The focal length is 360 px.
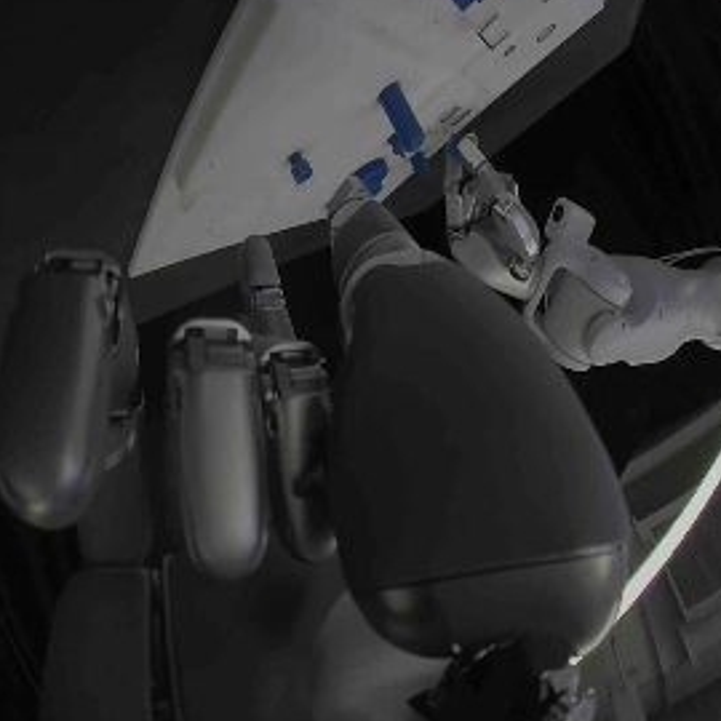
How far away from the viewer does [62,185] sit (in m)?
0.132

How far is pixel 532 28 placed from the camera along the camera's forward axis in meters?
0.237

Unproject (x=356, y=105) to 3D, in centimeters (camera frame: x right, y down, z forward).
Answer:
(-0.2, -13.0, 20.4)

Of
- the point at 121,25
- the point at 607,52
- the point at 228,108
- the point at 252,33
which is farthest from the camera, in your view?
the point at 607,52

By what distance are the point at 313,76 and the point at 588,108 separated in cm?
136.0

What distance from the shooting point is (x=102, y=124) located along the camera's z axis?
12.1cm

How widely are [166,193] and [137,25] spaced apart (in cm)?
10.3

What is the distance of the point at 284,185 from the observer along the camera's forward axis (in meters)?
0.283

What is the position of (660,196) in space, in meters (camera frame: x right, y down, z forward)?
(1.206, -0.476, 1.069)

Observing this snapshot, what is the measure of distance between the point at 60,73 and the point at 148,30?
3.8cm

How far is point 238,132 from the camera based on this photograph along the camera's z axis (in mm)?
161

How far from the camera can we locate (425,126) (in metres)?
0.320

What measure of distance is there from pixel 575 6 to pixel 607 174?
1.078 metres

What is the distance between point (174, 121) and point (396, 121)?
13.6 centimetres

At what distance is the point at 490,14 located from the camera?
0.570 feet

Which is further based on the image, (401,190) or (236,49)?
(401,190)

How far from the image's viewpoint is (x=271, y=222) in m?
0.337

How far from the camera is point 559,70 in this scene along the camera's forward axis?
0.421m

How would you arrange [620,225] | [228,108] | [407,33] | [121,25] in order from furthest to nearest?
1. [620,225]
2. [407,33]
3. [228,108]
4. [121,25]

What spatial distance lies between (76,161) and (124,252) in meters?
0.101

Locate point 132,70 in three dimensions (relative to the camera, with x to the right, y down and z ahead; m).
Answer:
(-0.096, -0.094, 0.109)

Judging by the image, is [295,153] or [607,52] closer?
[295,153]

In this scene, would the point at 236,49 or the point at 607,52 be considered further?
the point at 607,52
